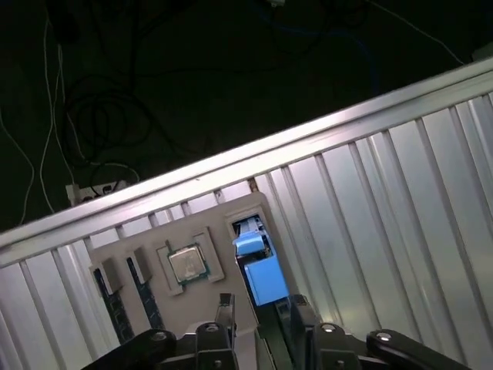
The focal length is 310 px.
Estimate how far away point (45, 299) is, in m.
0.346
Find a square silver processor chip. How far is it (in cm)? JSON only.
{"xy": [187, 262], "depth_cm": 32.4}
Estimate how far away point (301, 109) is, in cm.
116.3
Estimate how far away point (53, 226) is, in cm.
34.3
